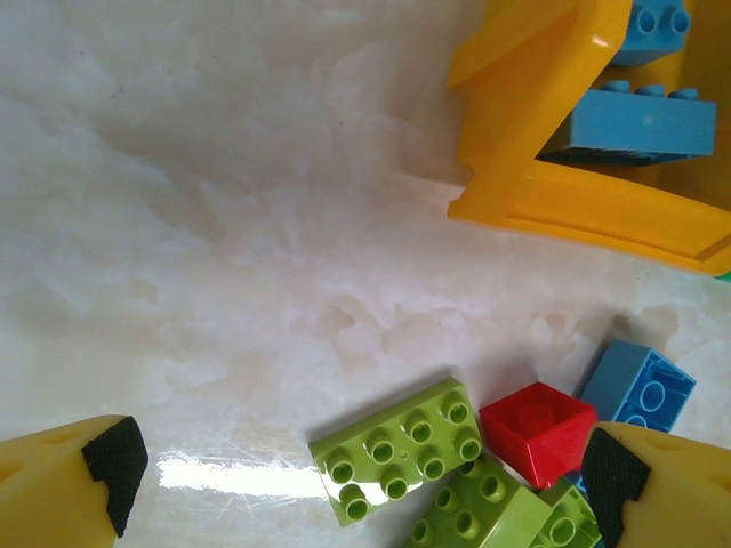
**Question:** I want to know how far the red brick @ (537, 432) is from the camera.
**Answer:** around 16.2 centimeters

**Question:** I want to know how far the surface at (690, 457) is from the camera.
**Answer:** around 7.3 centimeters

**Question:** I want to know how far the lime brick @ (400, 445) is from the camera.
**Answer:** around 16.8 centimeters

